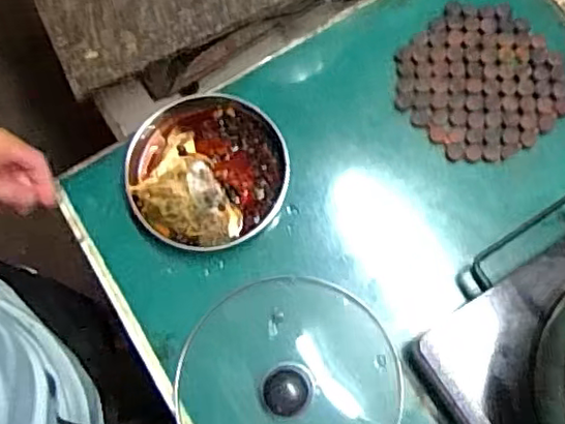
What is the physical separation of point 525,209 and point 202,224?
32.7 centimetres

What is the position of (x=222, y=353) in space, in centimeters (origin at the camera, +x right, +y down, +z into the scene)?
(-6.7, 15.9, 75.2)

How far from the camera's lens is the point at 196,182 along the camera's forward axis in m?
0.655

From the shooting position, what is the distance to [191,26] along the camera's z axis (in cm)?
77.8

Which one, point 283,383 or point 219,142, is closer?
point 283,383

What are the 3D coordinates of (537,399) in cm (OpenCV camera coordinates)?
(21.3, 15.7, 54.6)

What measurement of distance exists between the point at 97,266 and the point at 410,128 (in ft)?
1.177

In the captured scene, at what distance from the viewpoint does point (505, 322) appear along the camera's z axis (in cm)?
57.9

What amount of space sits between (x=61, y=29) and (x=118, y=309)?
0.354m

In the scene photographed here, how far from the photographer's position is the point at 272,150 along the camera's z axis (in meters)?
0.686

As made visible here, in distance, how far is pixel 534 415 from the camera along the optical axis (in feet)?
1.805

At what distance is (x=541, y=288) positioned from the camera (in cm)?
57.5

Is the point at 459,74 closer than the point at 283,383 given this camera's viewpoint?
No

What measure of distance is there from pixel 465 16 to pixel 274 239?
1.067ft

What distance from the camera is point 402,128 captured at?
2.322 ft

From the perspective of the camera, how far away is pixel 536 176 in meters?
0.670

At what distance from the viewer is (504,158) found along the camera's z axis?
682 mm

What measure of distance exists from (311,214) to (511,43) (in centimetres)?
28.8

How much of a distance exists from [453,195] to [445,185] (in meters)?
0.014

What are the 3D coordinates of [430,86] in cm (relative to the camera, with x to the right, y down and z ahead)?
(15.8, -13.4, 68.9)
